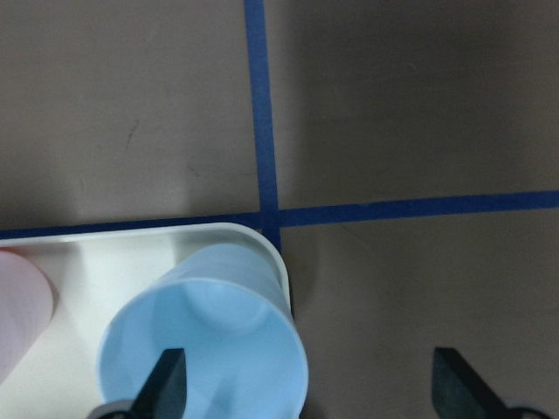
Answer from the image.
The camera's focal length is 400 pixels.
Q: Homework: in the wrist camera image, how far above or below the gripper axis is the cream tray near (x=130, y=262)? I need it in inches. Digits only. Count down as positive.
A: -1.0
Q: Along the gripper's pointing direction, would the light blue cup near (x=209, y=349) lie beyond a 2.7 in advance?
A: no
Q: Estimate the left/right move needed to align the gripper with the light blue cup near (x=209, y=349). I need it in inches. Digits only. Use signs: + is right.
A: -1.9
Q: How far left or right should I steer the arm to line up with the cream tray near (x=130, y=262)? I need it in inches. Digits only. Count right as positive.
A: -3.6
